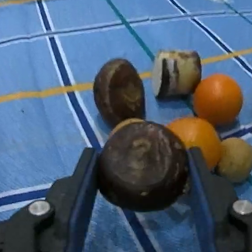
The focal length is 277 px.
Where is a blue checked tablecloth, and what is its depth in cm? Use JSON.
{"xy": [41, 29], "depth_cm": 25.6}
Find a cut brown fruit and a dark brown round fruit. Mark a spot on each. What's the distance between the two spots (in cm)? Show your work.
Cut brown fruit: pixel (177, 73), depth ~ 18.8 cm
Dark brown round fruit: pixel (143, 170), depth ~ 10.4 cm
Offset across the image ~ 4.8 cm
Depth offset = 18.8 - 10.4 = 8.4 cm
Total distance = sqrt(offset across the image**2 + depth offset**2) = sqrt(4.8**2 + 8.4**2) = 9.7 cm
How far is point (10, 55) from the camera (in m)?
0.222
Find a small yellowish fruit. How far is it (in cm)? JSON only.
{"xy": [236, 158], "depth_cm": 14.6}
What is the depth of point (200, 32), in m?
0.280
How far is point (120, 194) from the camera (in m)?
0.103
